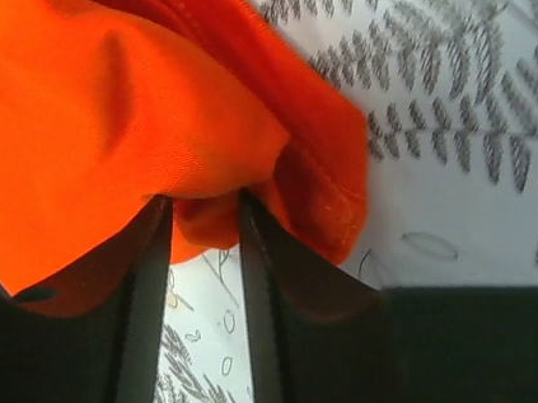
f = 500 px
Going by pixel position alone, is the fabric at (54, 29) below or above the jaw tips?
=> The fabric at (54, 29) appears above the jaw tips in the camera image.
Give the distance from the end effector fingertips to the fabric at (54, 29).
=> I'd put it at 6.4 centimetres.
